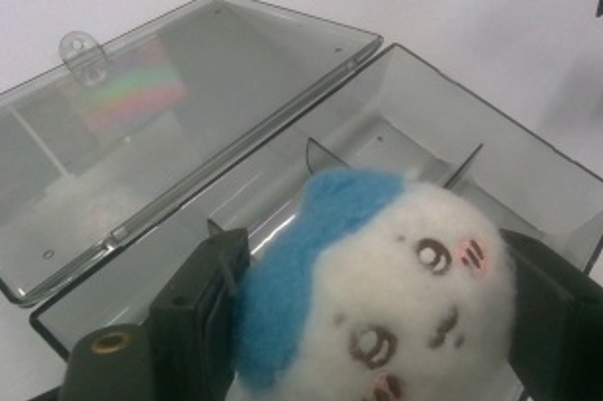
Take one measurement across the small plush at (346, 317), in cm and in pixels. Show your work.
Real size: about 5.0 cm
Opposite edges: (235, 317), (512, 317)
Size in the image = 512 - 235 = 277 px
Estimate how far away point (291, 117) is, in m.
0.16
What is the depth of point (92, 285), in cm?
12.4
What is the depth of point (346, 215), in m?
0.07
